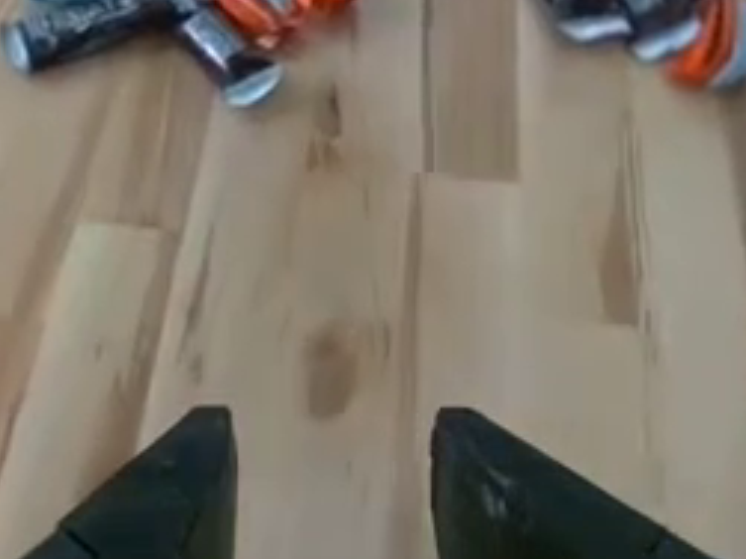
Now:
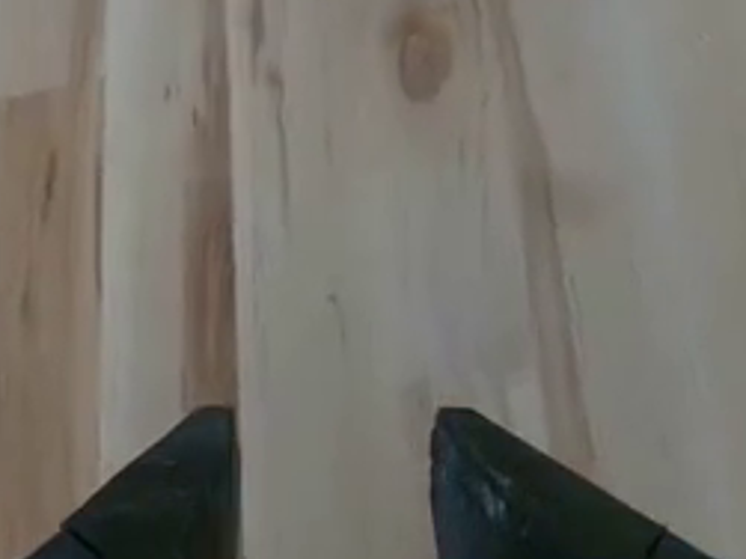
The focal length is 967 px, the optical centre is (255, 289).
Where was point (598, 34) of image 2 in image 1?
[485, 400]
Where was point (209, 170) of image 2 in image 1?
[116, 433]
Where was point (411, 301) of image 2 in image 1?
out of view
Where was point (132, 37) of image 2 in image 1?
[80, 291]
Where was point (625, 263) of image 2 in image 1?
out of view
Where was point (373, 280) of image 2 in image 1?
out of view
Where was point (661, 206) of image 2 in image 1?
out of view
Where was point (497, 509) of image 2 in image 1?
on the gripper
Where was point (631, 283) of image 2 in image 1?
out of view
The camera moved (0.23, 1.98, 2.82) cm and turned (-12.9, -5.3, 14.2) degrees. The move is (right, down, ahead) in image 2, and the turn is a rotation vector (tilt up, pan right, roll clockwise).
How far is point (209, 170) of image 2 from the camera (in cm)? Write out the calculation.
Match in image 1: (116, 433)
Lens distortion: small
Corrected for the turn = (116, 433) rotated by (12.9, 5.3, -14.2) degrees = (219, 234)
Parallax in y = 234 − 170 = 64 px
Pixels from centre = 234 − 289 = -55 px
Depth = (focal length × move down − pixels from centre × move ahead) ÷ parallax = (967 × 1.98 − (-55) × 2.82) ÷ 64 = (1914.66 − (-155.1)) ÷ 64 = 2069.76 ÷ 64 = 32.3 cm
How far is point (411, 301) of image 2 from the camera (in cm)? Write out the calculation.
Match in image 1: out of view, so can't triangulate
Depth by eye ≈ 28.9 cm
